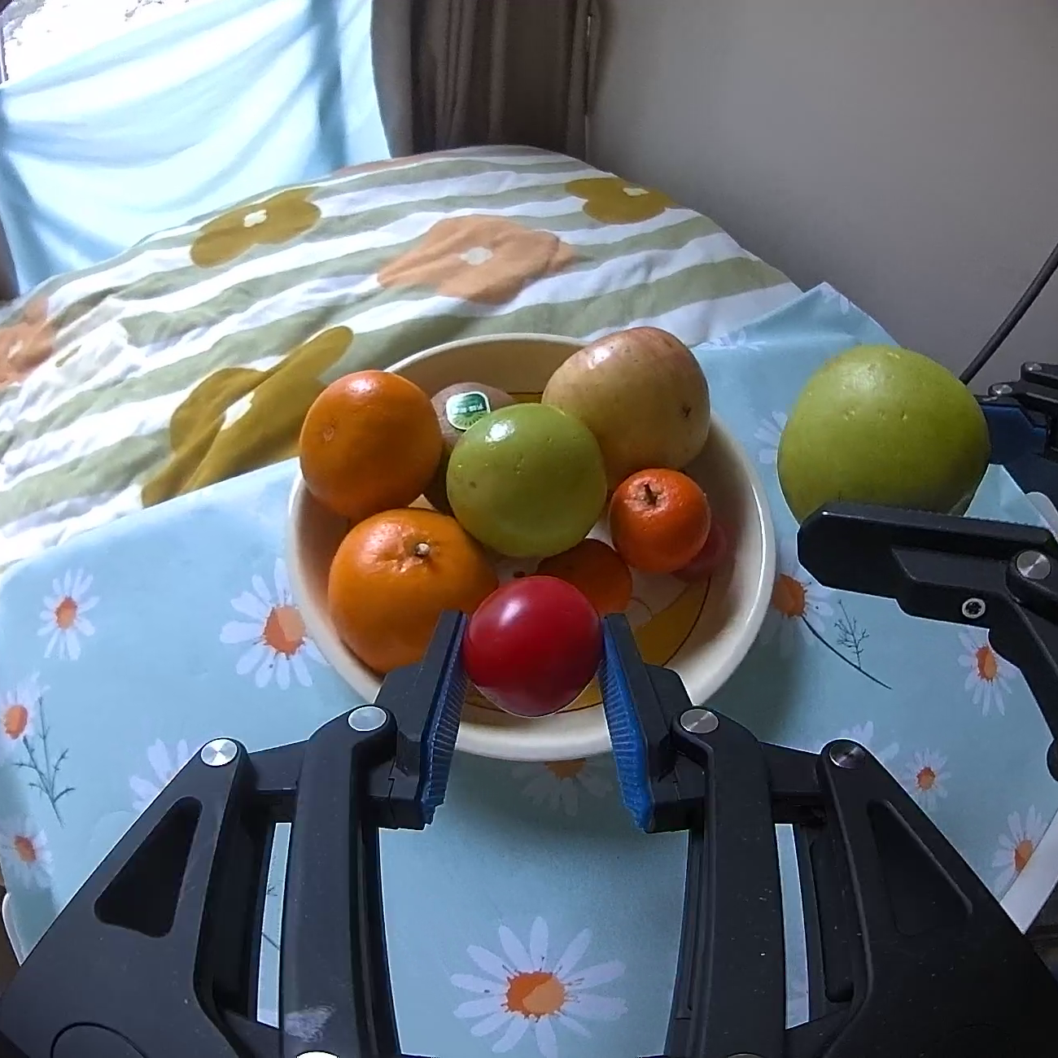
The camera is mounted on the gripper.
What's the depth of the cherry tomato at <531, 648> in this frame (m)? About 0.100 metres.
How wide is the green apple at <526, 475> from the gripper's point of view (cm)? Best guess: 5.3 centimetres.
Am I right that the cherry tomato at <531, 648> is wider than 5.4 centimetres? No.
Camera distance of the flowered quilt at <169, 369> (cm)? Somewhere near 53.3 centimetres.
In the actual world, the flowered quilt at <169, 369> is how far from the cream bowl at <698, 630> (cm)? 69.7 centimetres
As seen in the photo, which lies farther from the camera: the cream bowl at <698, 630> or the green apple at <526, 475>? I think the cream bowl.
